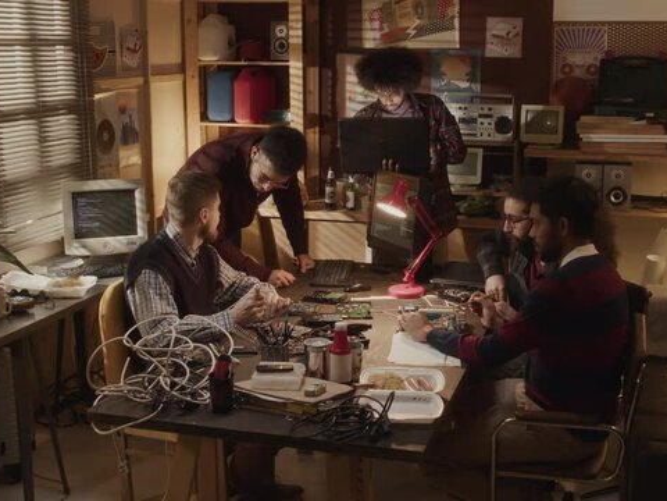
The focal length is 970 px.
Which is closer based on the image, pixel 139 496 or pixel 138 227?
pixel 139 496

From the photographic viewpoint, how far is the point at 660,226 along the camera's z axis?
18.1ft

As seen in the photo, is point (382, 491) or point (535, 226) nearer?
point (535, 226)

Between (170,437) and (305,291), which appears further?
(305,291)

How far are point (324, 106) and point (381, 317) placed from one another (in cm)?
281

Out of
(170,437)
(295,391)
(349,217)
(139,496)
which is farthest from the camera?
(349,217)

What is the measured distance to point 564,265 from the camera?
281 cm

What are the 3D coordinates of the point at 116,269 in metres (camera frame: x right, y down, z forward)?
(-0.95, 0.08, 4.29)

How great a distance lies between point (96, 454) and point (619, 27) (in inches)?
138

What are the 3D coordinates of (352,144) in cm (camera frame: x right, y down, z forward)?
(9, -50, 454)

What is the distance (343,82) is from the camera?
5.91 meters

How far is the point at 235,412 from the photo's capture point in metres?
2.55

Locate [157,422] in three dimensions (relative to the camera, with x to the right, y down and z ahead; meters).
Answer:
(-0.45, 0.44, 2.53)

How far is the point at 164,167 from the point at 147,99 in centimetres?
47

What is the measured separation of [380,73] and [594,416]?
259 centimetres

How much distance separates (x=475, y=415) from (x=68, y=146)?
2610 mm

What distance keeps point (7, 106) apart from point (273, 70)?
1.99 meters

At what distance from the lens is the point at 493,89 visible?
5.61m

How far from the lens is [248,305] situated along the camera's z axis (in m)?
3.15

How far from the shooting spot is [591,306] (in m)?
2.73

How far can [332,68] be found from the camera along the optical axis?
5920 millimetres

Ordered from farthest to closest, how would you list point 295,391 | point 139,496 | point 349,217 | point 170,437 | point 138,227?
point 349,217 → point 138,227 → point 139,496 → point 170,437 → point 295,391

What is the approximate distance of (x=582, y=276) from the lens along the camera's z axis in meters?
2.73
